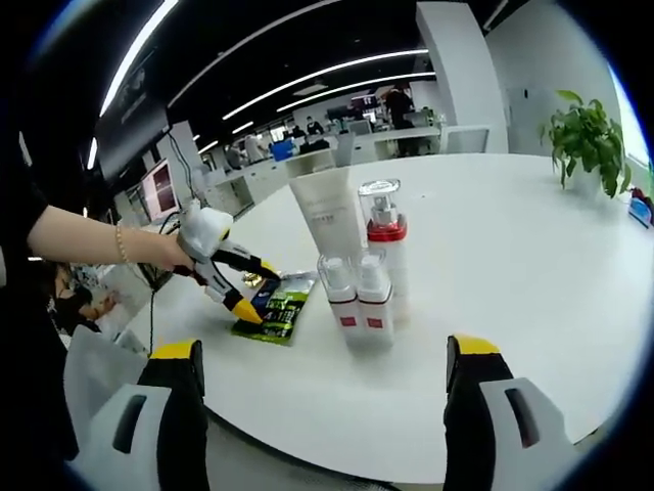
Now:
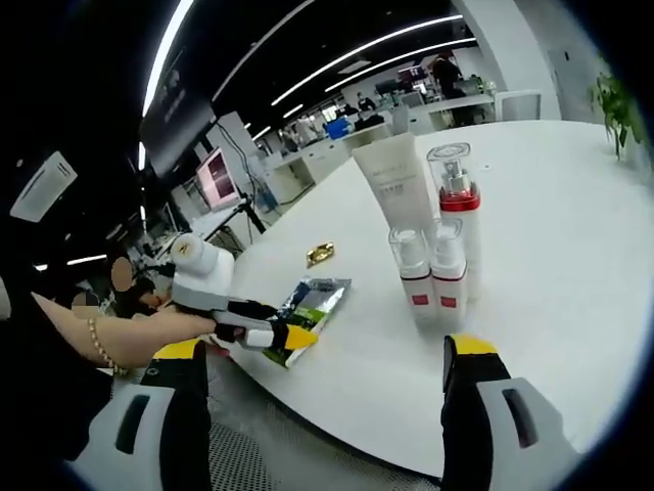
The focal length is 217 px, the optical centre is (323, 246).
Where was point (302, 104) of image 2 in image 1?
[253, 122]
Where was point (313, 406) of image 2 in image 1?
[254, 422]
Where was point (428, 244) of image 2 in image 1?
[355, 271]
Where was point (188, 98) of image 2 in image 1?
[147, 102]
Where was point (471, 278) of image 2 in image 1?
[398, 301]
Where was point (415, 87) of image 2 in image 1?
[365, 115]
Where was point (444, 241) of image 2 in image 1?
[368, 269]
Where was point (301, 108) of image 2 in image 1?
[251, 126]
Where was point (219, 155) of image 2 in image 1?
[165, 167]
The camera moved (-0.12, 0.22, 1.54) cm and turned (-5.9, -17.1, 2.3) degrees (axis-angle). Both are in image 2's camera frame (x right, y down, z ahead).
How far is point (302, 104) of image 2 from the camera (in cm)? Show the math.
Match in image 1: (253, 122)
Lens distortion: too large to triangulate
Depth ≈ 474.3 cm
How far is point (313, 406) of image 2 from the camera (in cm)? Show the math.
Match in image 1: (254, 422)
Lens distortion: too large to triangulate
Depth ≈ 19.1 cm
